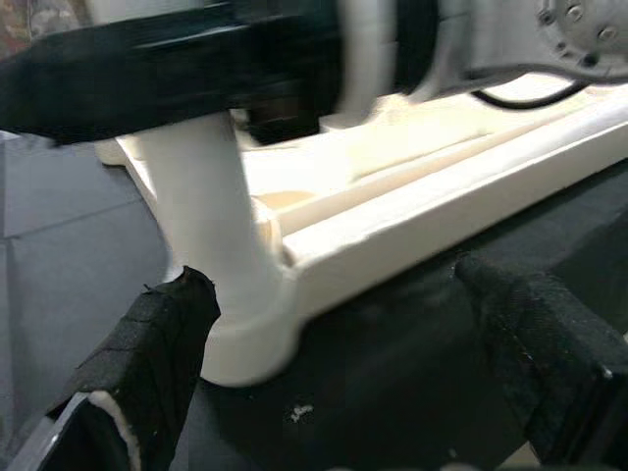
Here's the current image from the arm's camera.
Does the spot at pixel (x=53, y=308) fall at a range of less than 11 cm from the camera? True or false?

false

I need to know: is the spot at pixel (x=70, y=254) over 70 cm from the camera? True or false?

false

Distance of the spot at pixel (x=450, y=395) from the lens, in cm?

around 18.2 cm

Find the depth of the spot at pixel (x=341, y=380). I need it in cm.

around 17.9 cm

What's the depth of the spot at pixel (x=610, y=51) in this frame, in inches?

around 5.3 in

